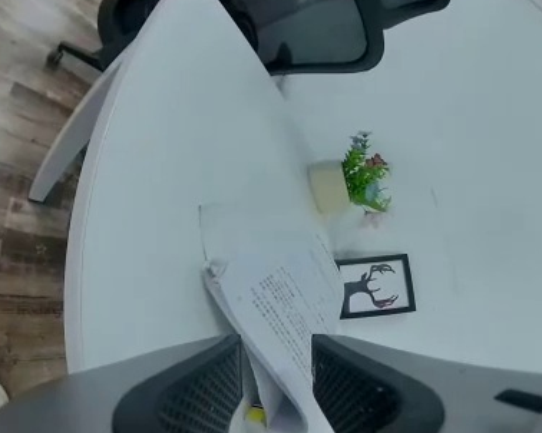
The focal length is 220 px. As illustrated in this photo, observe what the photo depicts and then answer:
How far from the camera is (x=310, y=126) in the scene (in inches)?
30.02

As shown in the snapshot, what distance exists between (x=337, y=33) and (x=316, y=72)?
124 mm

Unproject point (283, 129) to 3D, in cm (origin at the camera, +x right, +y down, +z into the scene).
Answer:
(2.2, -16.2, 39.0)

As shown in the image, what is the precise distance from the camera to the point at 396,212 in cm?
55.6

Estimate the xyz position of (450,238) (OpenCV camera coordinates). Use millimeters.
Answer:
(479, 53, 471)

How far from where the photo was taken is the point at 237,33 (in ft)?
0.935

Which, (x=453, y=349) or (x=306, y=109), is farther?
(x=306, y=109)

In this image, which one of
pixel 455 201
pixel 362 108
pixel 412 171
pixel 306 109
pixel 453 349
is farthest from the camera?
pixel 306 109

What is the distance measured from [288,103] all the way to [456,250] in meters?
0.787

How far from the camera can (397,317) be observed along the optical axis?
0.482 meters

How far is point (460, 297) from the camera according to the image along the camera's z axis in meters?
0.422

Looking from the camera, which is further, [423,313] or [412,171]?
[412,171]

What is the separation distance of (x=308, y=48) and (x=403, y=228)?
1.733ft

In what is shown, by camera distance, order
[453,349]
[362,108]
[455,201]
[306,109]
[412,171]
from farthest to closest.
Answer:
[306,109] → [362,108] → [412,171] → [455,201] → [453,349]

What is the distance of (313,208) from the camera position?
47.1cm

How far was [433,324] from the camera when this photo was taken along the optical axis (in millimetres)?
435

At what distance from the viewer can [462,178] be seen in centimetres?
49.0

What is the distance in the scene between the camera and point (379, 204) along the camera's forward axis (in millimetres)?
448

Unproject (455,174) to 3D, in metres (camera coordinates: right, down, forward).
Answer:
(0.526, -0.130, 0.502)

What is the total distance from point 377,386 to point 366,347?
0.092ft

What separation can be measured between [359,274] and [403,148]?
41.2 cm

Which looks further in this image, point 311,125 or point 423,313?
point 311,125

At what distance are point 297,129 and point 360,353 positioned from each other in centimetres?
48.6
